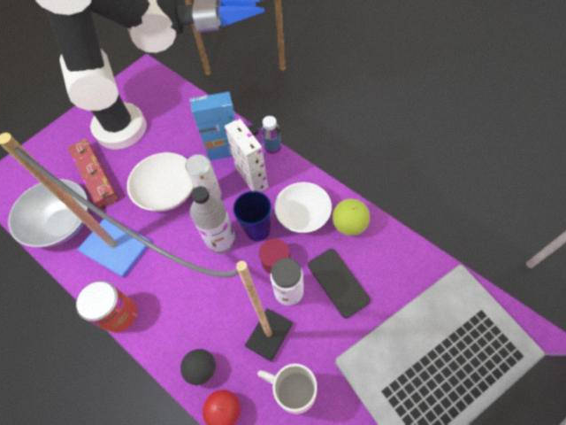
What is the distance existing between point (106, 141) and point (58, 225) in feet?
0.749

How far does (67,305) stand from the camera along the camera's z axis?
1647mm

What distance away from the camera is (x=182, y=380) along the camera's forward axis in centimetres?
81.9

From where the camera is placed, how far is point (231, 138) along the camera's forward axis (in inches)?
35.56

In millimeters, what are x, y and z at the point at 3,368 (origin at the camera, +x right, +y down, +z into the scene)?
(-987, 552, 1551)

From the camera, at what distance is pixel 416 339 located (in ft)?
2.673

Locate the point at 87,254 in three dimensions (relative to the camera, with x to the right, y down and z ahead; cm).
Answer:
(-42.2, 9.1, 93.8)

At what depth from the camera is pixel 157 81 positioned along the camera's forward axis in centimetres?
118.9

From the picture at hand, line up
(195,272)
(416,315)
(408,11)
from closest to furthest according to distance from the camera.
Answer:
(416,315), (195,272), (408,11)

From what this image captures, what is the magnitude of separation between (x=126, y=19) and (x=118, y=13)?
26 mm

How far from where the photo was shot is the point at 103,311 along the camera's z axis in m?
0.779

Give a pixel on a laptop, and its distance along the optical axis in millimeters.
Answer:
(470,365), 786 millimeters

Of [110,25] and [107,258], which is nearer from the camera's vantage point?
[107,258]

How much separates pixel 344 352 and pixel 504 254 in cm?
112.4

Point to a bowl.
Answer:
(160, 182)

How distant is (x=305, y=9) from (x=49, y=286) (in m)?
1.883

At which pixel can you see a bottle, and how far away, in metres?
(212,220), 0.806 metres

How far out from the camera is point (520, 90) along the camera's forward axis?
79.42 inches

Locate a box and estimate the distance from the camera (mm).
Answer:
(247, 155), 861 mm

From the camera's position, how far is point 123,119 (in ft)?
3.441

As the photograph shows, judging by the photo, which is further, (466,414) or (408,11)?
(408,11)
